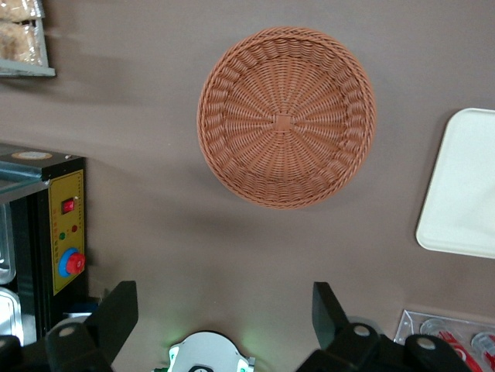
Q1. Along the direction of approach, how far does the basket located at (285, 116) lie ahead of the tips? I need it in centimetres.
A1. ~38.8 cm

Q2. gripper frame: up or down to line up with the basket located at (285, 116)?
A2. up

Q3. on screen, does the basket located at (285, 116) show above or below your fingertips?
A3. above

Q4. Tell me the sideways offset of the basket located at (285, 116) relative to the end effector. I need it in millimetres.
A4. 78 mm right

